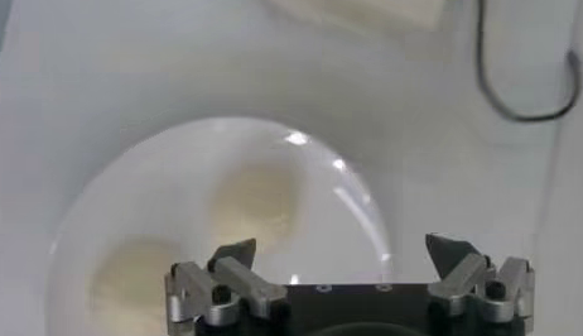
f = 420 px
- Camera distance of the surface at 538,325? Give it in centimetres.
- 51 centimeters or so.
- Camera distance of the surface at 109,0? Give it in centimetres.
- 38 centimeters or so.
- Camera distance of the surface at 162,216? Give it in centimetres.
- 39 centimeters or so.
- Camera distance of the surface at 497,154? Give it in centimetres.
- 48 centimeters or so.
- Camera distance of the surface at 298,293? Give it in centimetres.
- 17 centimeters or so.
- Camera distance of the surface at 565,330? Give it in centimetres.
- 52 centimeters or so.
